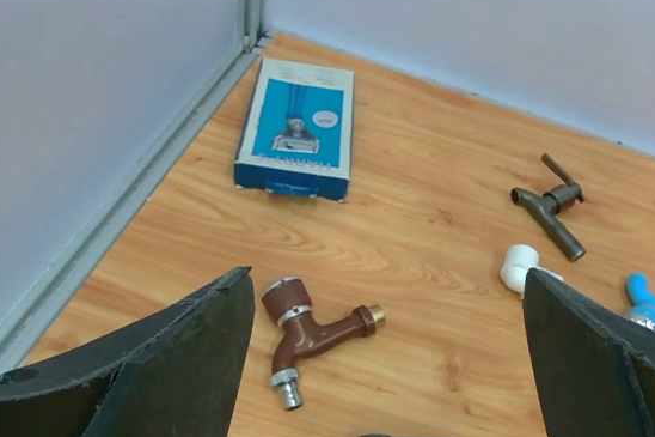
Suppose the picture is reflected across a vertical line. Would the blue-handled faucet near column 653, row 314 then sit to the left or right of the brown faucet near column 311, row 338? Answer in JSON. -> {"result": "left"}
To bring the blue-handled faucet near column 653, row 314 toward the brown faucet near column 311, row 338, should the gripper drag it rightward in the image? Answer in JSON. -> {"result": "no"}
